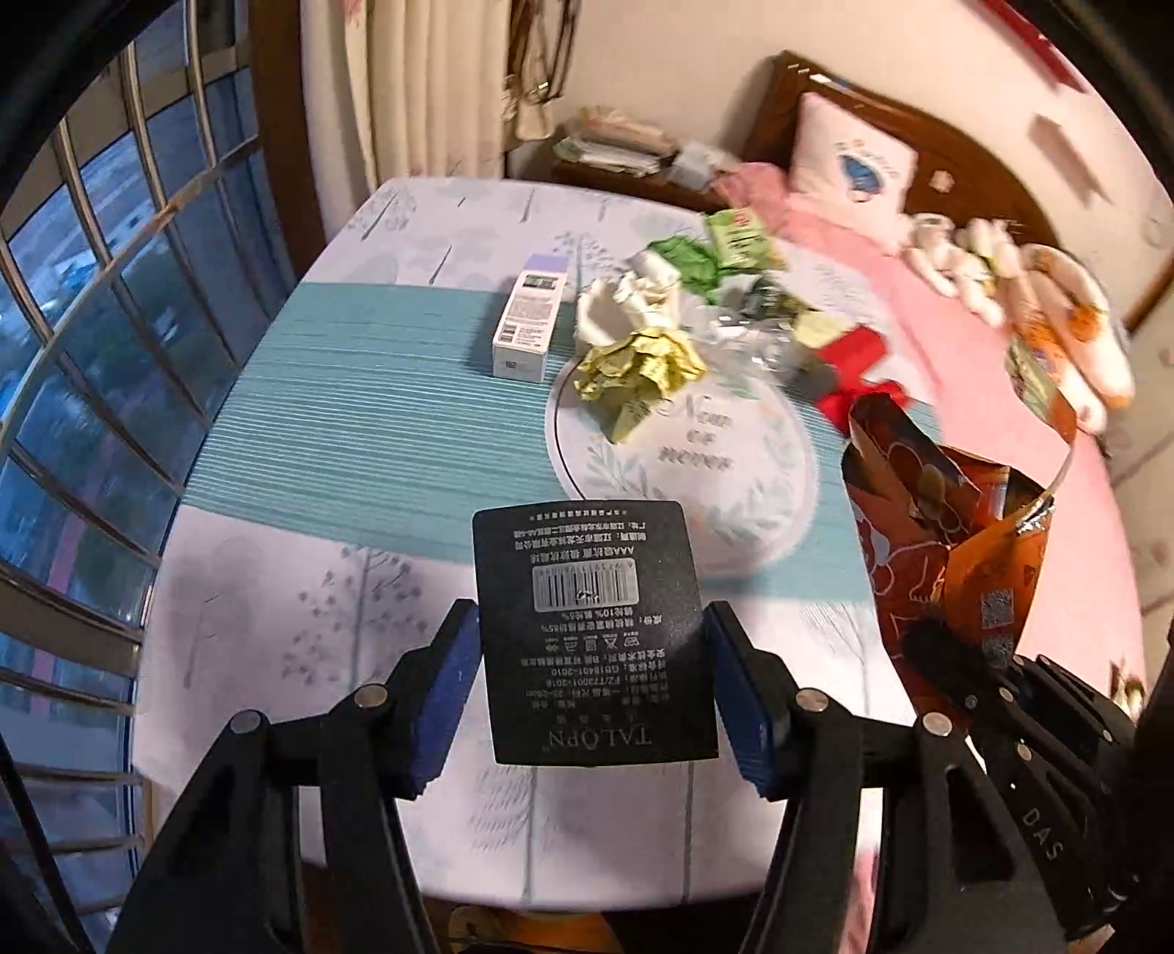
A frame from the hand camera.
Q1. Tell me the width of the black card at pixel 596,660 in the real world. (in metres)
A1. I'd say 0.053 m.

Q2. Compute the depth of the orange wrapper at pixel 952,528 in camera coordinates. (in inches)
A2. The depth is 4.4 in.

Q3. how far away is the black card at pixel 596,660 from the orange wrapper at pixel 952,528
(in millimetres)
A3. They're about 120 mm apart.

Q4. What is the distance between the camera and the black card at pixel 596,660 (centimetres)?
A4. The black card at pixel 596,660 sits about 10.1 cm away.

